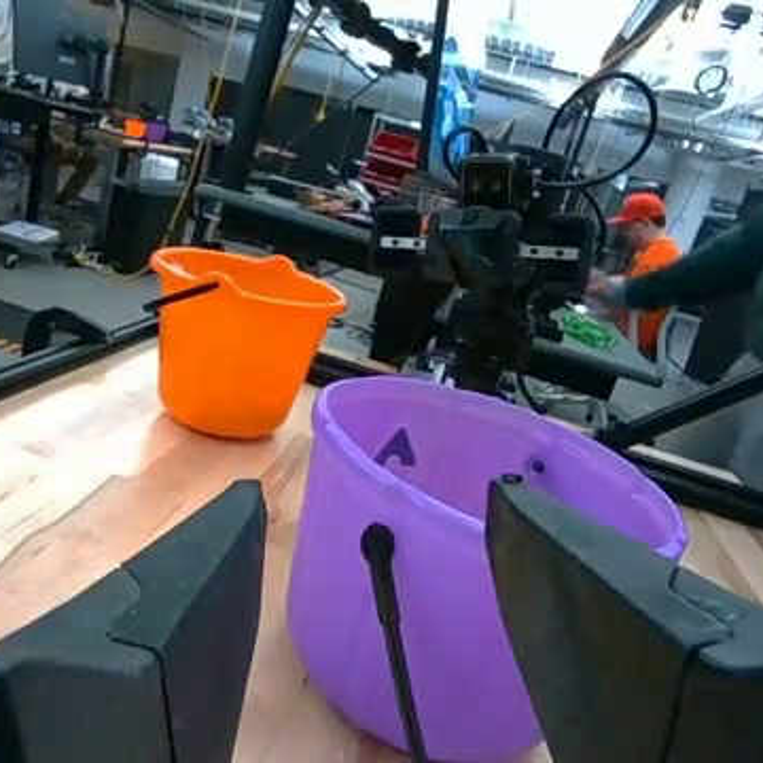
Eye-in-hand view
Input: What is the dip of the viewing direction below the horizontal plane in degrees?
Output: 17°
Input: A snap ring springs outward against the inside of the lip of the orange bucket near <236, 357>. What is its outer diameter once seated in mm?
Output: 155 millimetres
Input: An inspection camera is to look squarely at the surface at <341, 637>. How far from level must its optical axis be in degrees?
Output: 7°
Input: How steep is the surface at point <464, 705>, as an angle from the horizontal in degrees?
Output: 83°
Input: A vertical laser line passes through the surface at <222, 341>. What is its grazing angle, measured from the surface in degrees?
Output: 13°
